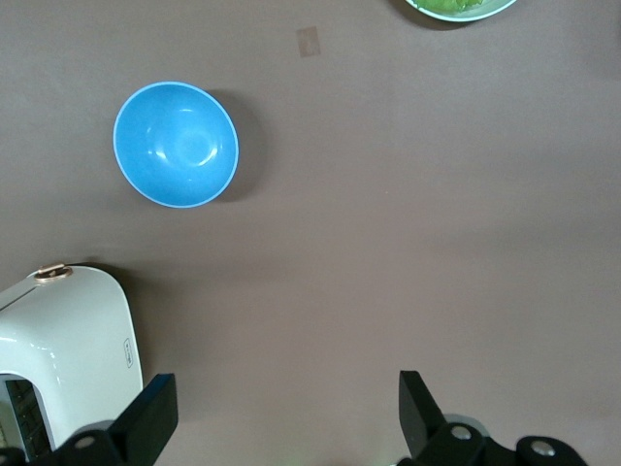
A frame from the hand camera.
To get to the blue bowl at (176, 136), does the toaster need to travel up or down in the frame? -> up
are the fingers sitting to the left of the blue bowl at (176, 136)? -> No
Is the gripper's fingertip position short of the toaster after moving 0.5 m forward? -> No
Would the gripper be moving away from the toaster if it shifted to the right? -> Yes
